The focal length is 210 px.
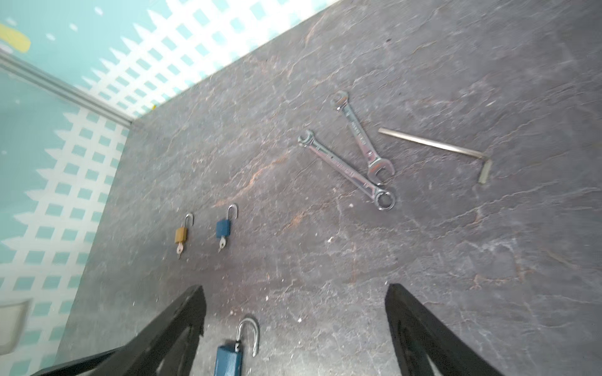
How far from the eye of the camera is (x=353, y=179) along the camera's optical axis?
0.859 feet

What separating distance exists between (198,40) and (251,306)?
0.56m

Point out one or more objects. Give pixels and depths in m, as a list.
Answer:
- gold padlock [181, 235]: 0.395 m
- bent hex key [433, 143]: 0.232 m

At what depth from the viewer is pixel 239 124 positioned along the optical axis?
1.387 ft

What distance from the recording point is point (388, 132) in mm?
261

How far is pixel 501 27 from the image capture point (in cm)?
23.5

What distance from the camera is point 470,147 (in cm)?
21.6

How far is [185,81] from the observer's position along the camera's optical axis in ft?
2.05

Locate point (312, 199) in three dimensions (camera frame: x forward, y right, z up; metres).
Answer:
(0.290, 0.023, -0.024)

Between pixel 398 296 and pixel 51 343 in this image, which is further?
pixel 51 343

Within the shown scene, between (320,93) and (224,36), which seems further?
(224,36)

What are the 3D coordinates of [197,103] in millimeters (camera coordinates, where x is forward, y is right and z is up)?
(536, -250, 182)

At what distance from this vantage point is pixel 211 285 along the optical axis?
334 mm

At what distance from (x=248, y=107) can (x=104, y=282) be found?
52.2 cm

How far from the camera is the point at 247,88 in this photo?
0.45 m

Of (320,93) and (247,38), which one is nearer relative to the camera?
(320,93)

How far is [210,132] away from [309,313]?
389mm

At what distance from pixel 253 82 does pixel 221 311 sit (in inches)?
15.59
